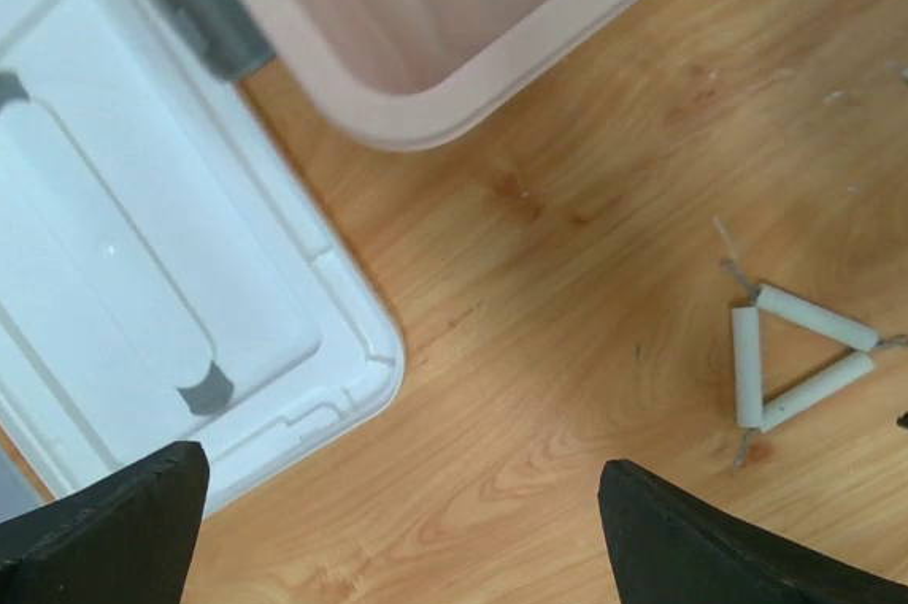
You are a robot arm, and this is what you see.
Left or right of the gripper: the white bin lid? Tell me briefly.
Pretty sure it's left.

Robot, how far forward along the gripper's axis is the white bin lid from your fingertips in m? Tell me briefly.
I'd say 0.195 m.

